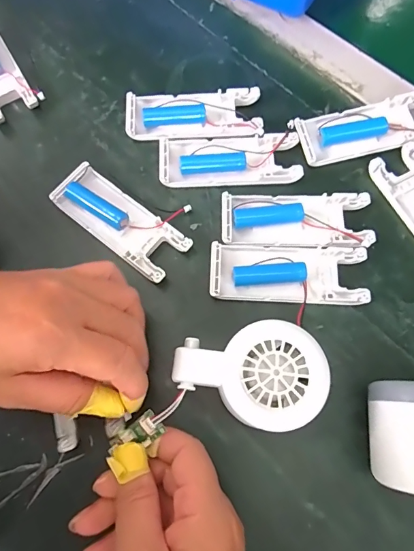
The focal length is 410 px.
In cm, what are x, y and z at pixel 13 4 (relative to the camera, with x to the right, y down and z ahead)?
(-17.8, -25.0, 36.3)

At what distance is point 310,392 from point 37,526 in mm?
178

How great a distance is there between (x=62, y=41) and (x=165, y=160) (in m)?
0.164

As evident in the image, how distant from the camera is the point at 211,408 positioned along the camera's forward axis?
25.5 centimetres

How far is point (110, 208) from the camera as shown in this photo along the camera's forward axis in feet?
0.949

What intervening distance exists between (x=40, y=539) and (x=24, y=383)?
104mm

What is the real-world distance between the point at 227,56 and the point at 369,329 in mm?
252

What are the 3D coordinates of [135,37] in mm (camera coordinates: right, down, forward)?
(-63, -207, 346)

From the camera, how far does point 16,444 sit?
252mm

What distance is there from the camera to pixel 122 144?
1.043 feet

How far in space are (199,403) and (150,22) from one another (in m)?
0.317

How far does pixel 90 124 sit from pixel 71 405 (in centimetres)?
22.1

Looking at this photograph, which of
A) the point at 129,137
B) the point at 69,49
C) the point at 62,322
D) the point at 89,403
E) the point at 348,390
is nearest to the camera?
the point at 62,322

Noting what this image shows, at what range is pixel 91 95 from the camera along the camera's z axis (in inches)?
13.03

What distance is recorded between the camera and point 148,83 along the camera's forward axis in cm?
34.1

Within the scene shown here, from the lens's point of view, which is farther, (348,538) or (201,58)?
(201,58)

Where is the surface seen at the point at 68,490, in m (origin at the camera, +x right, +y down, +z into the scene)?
(-0.084, 0.129, 0.243)

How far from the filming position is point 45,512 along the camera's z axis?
24.0 cm

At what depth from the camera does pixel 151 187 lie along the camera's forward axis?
0.304 meters

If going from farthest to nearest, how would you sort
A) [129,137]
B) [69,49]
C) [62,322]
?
[69,49], [129,137], [62,322]

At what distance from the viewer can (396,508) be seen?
9.61 inches

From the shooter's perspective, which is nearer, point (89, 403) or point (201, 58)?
point (89, 403)

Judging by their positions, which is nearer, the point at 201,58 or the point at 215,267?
the point at 215,267
